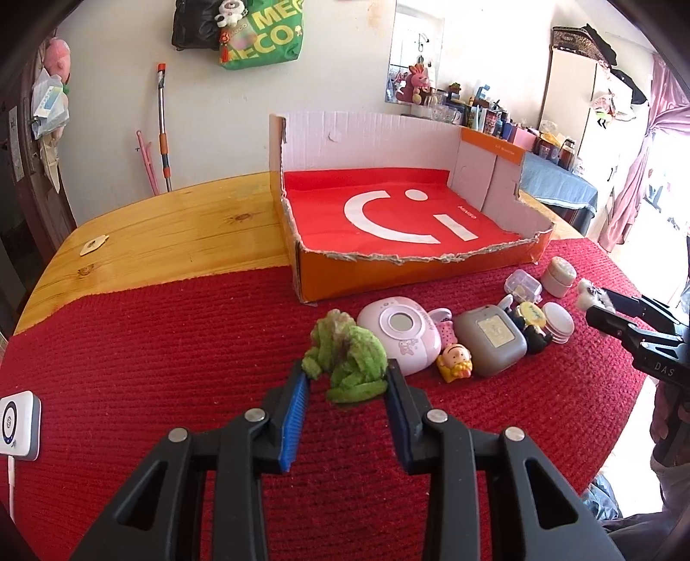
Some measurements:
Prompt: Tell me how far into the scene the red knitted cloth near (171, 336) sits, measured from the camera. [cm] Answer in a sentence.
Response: It's roughly 15.6cm from the lens.

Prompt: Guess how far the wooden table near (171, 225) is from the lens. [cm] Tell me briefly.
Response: Around 27.3cm.

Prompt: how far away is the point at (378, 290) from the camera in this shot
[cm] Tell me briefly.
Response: Around 20.0cm.

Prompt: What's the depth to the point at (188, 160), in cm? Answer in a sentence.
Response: The depth is 94.9cm.

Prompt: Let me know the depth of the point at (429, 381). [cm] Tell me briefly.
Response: About 14.9cm.

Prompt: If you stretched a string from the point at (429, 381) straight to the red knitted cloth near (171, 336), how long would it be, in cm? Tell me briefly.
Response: About 17.4cm apart.

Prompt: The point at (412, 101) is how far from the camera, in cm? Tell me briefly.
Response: Approximately 106.5cm.

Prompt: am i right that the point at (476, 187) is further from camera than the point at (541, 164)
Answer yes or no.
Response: No

